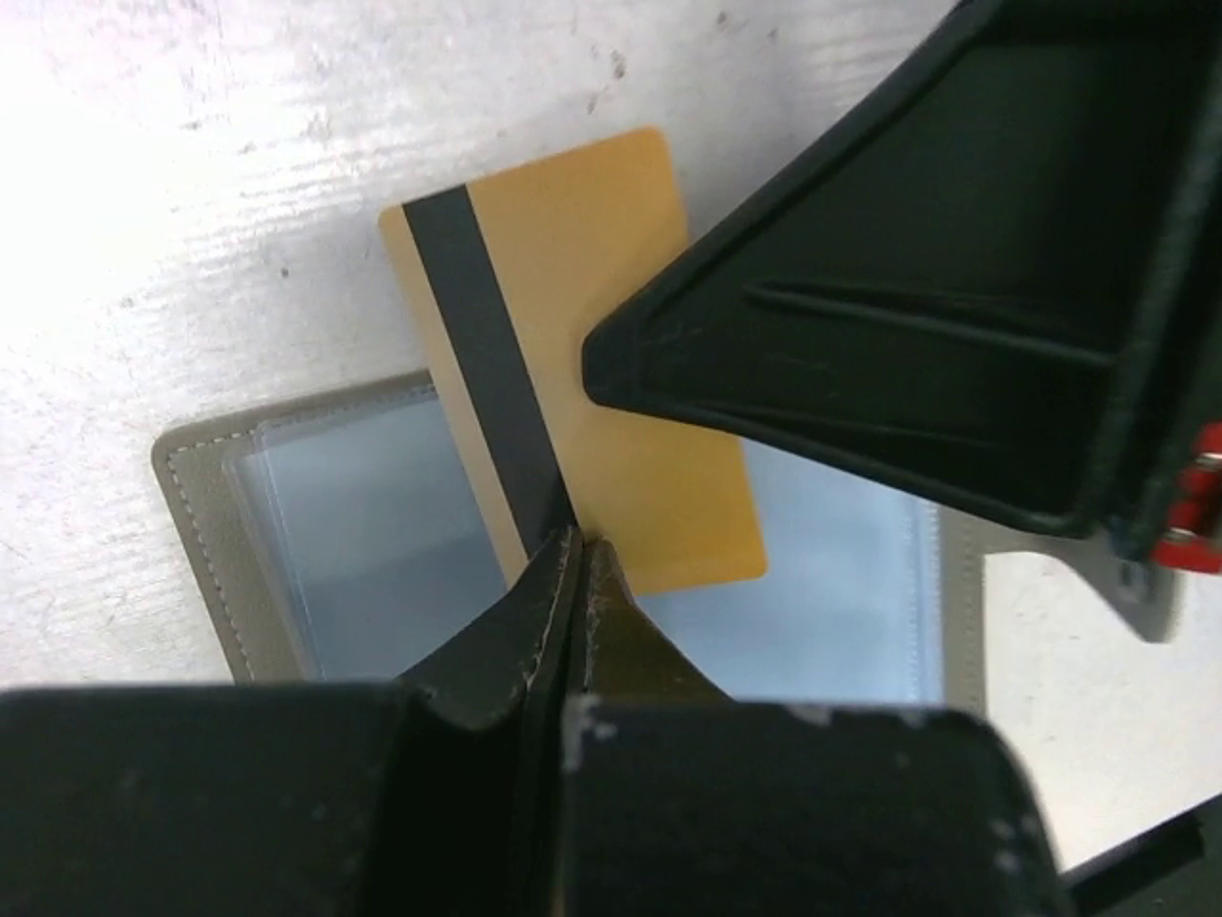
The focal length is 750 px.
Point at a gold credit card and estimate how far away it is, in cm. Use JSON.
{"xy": [516, 258], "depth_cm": 12.8}
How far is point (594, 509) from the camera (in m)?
0.144
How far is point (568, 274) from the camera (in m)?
0.128
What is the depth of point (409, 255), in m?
0.130
